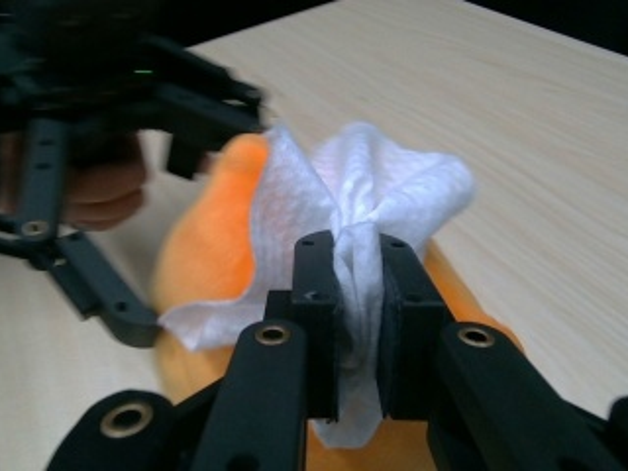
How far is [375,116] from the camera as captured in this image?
0.38 meters

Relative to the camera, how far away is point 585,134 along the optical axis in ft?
1.15

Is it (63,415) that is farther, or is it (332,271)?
(63,415)

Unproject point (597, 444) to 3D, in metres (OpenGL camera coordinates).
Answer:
(0.031, -0.023, -0.047)

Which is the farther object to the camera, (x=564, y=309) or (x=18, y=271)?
(x=18, y=271)

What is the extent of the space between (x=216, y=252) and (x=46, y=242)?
5.6 centimetres

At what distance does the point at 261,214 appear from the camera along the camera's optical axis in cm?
10.8

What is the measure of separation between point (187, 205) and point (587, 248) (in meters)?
0.27

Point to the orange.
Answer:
(205, 244)

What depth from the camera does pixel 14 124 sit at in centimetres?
15.6

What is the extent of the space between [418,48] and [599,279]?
32.6cm

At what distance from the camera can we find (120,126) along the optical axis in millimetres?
181

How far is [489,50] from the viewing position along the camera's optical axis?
1.514 feet

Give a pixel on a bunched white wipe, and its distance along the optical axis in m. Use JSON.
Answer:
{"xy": [362, 185], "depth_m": 0.109}

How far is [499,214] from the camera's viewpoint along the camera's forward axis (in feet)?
0.96

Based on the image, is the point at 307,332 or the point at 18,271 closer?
the point at 307,332

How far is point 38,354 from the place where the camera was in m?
0.24

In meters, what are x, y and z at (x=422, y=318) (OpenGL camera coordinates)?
(0.018, -0.014, -0.072)
